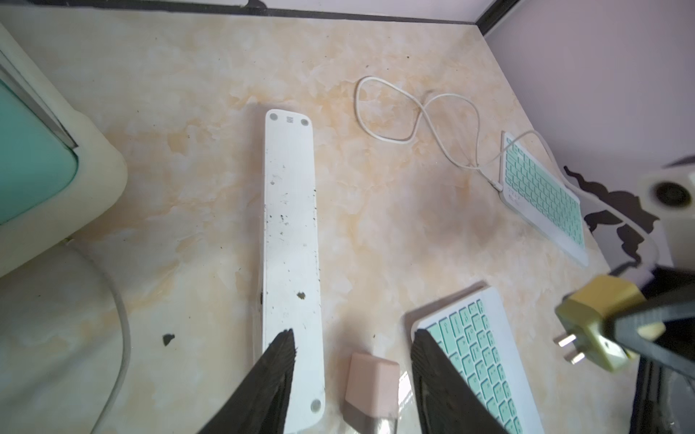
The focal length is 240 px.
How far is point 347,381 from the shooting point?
0.204 metres

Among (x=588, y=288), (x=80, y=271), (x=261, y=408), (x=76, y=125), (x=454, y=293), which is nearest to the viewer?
(x=261, y=408)

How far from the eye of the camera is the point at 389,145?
12.03 inches

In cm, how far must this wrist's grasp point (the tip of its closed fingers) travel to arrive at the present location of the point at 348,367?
13.6

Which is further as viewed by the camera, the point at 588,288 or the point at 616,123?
the point at 616,123

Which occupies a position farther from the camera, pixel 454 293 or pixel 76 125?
pixel 454 293

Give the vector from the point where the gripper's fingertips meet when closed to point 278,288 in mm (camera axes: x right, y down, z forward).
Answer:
(-51, 4, 79)

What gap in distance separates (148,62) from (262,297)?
0.665 feet

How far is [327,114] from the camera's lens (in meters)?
0.273

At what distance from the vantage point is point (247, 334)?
7.06 inches

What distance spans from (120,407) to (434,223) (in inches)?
11.96

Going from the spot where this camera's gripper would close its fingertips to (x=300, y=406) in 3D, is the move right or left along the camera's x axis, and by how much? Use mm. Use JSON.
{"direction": "left", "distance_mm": 33}

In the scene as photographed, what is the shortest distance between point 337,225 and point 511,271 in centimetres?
28.1

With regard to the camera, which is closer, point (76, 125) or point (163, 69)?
point (76, 125)

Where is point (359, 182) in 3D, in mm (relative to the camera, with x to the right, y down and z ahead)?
(10, -27, 267)

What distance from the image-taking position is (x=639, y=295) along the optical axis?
0.170 metres

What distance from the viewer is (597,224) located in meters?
0.579

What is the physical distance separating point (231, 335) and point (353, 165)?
0.605 ft

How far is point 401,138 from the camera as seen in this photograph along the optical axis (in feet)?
1.052

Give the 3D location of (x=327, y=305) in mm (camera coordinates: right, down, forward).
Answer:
(-20, 79, 213)

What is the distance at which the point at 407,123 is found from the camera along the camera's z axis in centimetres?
33.6

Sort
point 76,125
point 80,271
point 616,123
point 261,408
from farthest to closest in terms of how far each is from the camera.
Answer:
point 616,123, point 80,271, point 76,125, point 261,408

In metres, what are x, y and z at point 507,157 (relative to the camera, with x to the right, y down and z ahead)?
(0.280, -0.084, 0.433)

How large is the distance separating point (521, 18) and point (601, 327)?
675mm

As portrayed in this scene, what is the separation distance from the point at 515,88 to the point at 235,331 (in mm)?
762

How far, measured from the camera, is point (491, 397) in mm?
260

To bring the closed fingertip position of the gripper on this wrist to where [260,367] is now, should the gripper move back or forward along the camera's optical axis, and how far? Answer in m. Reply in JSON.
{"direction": "back", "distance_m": 0.022}
